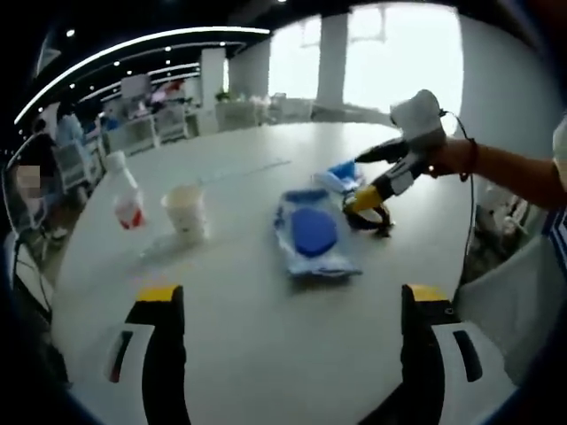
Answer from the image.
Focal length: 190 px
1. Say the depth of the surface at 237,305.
20.4 cm
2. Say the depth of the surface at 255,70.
395.2 cm
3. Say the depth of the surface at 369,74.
191.7 cm
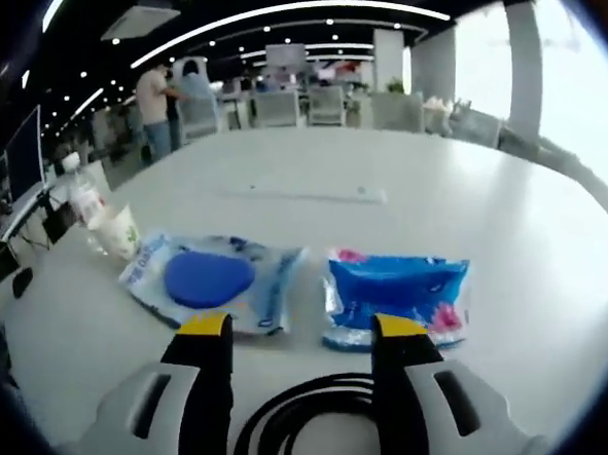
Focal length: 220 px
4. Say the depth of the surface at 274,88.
263.0 cm
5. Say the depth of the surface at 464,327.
14.4 cm
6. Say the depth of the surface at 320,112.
255.8 cm
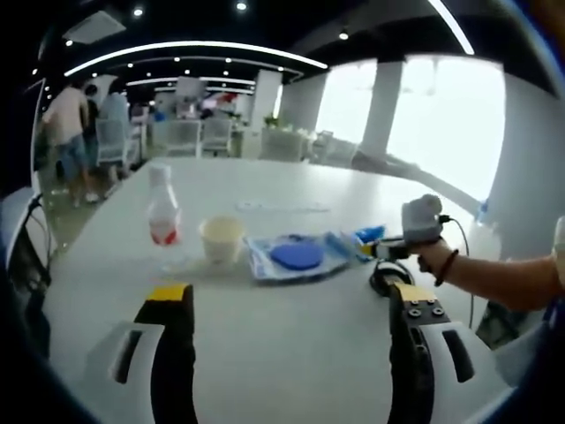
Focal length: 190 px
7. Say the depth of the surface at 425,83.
166.7 cm
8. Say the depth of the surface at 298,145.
190.4 cm
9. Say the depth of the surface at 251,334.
20.2 cm
